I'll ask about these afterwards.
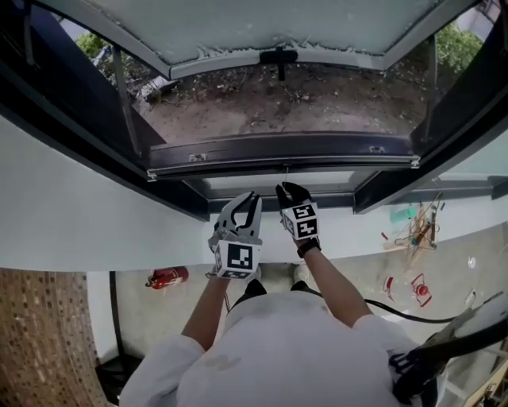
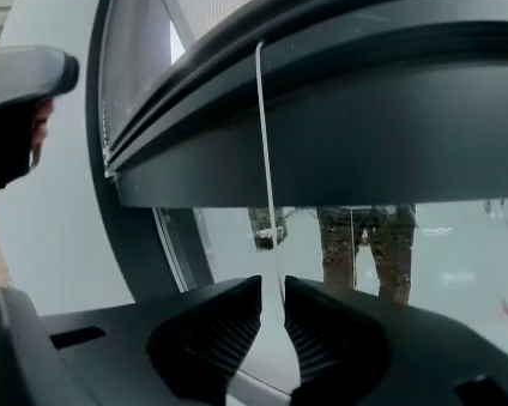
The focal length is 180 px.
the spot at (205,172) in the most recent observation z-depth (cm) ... 14.3
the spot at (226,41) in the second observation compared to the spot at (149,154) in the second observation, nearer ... spot at (226,41) in the second observation
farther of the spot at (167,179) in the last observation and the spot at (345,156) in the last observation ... spot at (167,179) in the last observation
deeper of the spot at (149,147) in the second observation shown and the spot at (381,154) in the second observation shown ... spot at (149,147) in the second observation shown
